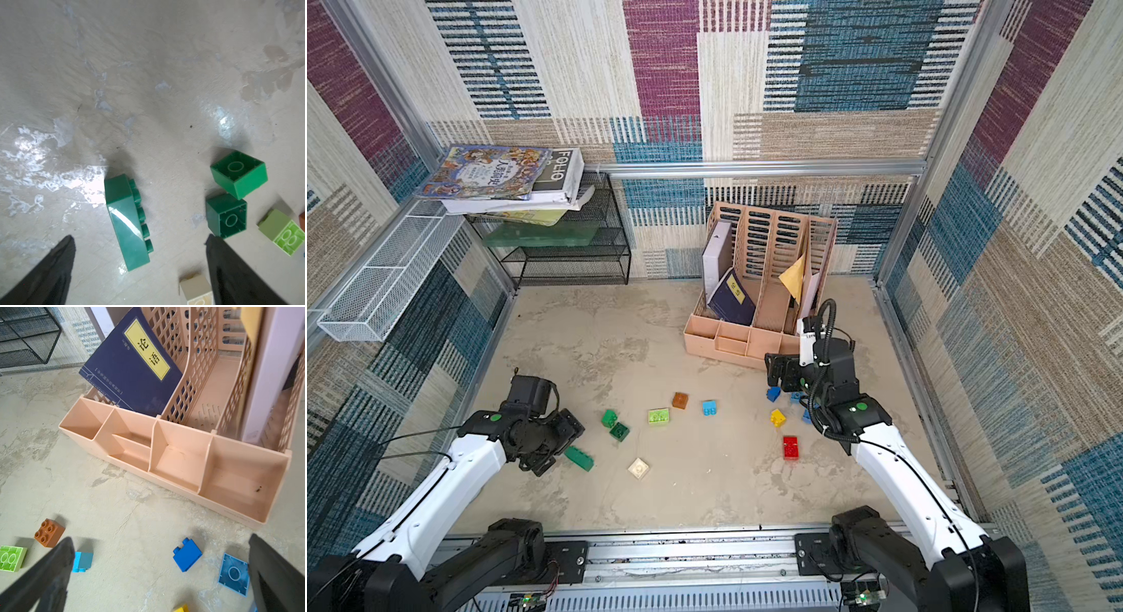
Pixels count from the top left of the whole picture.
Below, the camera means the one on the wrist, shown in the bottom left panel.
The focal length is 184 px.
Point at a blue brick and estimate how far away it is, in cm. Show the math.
Position in the image: (187, 553)
Edges: (176, 563), (195, 544)
Size in pixels = sqrt((195 - 176)**2 + (563 - 544)**2) = 27 px
Real size ~ 3.2 cm
Distance from the camera = focal length * real size / size in pixels = 184 * 3.2 / 27 = 21.8 cm
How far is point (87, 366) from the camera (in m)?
0.259
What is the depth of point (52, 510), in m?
0.342
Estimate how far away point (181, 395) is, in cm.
30.7
